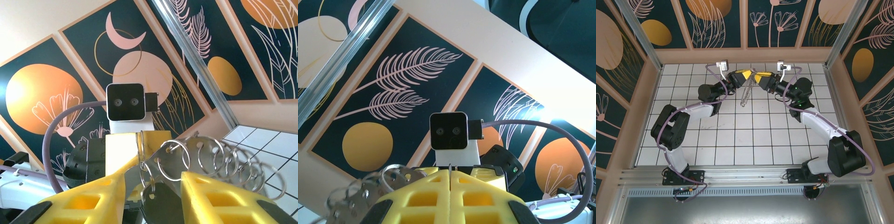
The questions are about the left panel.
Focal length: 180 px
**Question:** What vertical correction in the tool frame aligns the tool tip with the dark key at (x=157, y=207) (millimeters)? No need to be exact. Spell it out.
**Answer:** Fifteen millimetres down

